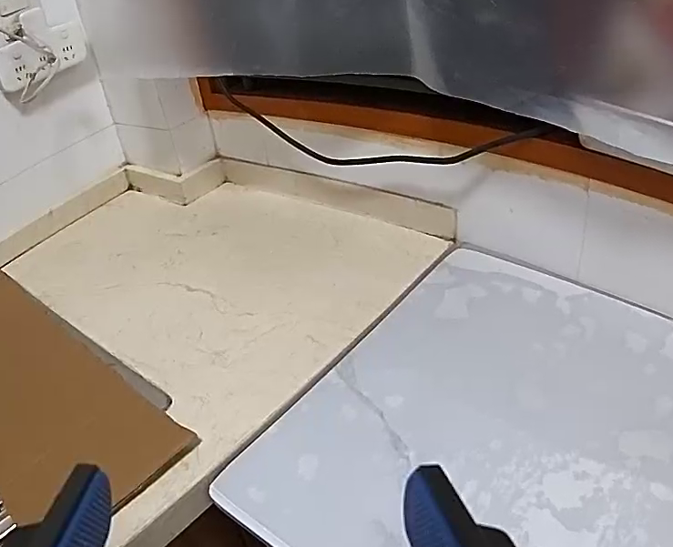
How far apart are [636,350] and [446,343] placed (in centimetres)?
18.4

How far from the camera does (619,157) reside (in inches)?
17.66

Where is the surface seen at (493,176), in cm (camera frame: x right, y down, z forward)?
(16.3, -10.2, 55.7)

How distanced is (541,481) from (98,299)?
51.7cm

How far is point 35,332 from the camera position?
0.570m

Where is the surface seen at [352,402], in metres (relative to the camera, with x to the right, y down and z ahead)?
(0.015, 0.106, 0.453)

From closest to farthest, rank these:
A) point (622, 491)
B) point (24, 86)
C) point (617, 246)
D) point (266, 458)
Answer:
point (622, 491) < point (266, 458) < point (617, 246) < point (24, 86)

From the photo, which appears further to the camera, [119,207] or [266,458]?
[119,207]

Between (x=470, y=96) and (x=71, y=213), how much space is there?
2.088 ft

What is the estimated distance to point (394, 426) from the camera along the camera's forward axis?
430 mm

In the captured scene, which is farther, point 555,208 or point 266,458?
point 555,208

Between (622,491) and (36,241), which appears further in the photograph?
(36,241)

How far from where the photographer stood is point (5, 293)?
0.653 meters

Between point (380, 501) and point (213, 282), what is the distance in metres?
0.337

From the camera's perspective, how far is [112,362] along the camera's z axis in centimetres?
52.2

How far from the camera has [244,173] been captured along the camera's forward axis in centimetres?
81.4

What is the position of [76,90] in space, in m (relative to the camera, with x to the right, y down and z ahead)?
(-0.392, -0.294, 0.766)

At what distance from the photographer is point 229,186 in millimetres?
826

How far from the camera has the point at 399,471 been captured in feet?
1.289

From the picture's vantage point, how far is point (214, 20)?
1.822 ft

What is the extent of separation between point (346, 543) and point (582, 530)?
0.549 feet

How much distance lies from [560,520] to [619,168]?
0.303m

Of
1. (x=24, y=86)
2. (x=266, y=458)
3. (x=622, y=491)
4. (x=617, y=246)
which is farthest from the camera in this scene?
(x=24, y=86)
